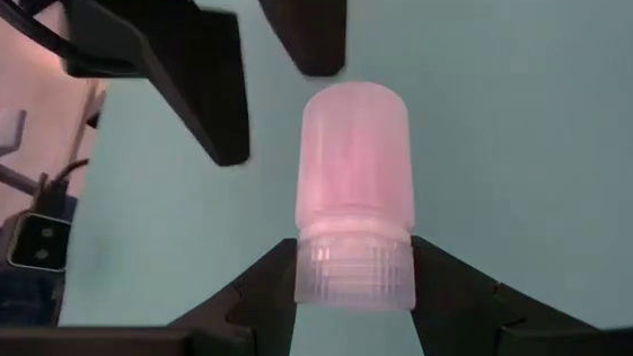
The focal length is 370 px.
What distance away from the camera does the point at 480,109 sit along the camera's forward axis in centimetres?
19.9

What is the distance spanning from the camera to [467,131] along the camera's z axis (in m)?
0.198

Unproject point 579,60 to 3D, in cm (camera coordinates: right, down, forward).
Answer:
(13.3, -5.9, 18.6)

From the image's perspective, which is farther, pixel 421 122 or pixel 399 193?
pixel 421 122

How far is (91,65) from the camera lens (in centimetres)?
16.1

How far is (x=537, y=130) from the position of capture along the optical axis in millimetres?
182

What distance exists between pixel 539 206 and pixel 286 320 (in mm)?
142

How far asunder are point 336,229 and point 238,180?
180 mm

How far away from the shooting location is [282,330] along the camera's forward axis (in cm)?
7.9

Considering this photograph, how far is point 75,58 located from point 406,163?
0.467 ft

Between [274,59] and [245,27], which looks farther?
[245,27]

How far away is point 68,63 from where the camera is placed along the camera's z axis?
0.153 metres

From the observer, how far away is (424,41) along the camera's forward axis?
23.1 cm

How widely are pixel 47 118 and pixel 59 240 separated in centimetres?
253.4

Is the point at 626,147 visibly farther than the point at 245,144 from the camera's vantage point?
Yes

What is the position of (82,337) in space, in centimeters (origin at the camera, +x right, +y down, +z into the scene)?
(-2.2, 1.5, 3.4)

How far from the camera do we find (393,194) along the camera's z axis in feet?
0.304

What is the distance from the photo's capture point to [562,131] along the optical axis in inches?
6.98

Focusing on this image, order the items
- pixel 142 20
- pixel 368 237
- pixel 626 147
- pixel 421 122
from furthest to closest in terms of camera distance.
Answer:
pixel 421 122
pixel 626 147
pixel 142 20
pixel 368 237

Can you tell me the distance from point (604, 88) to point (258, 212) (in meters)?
0.198

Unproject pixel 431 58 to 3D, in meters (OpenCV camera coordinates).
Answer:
(0.070, -0.073, 0.225)

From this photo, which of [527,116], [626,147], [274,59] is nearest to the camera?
[626,147]

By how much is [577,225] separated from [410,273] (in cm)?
11.5
